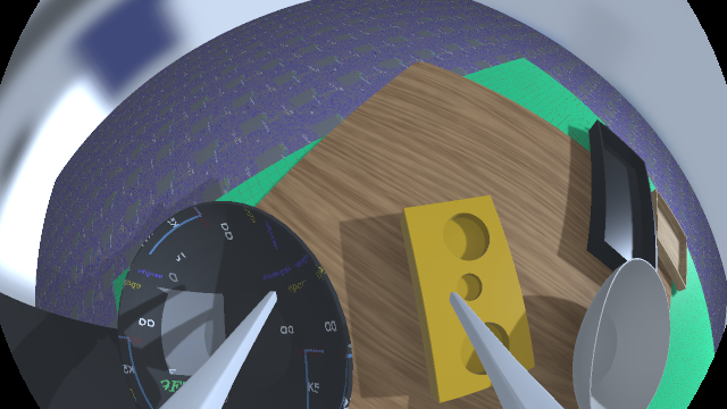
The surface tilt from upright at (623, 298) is 44 deg.
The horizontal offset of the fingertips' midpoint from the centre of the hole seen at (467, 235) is 8.0 cm.
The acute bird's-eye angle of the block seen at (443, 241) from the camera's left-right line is 82 deg.
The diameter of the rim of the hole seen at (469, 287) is 1.8 cm.
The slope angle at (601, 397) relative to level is 44 deg.
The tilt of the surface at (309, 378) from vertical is 48 deg.
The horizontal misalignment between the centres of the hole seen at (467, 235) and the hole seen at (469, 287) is 3.5 cm.
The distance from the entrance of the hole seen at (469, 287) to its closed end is 0.5 cm.
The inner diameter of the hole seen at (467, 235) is 3.5 cm.
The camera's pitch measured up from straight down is 28 deg.
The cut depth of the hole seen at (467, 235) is 0.8 cm.
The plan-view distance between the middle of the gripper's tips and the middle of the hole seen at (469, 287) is 6.5 cm.
